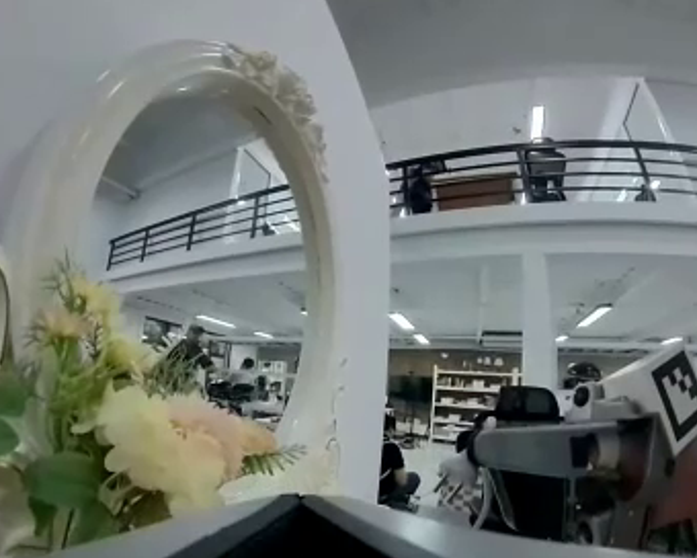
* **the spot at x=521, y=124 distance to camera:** 434cm.
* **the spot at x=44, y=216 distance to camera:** 16cm.
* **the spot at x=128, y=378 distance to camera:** 14cm.
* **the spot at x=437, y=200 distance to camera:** 372cm.
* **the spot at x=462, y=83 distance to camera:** 402cm.
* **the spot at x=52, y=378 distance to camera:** 11cm.
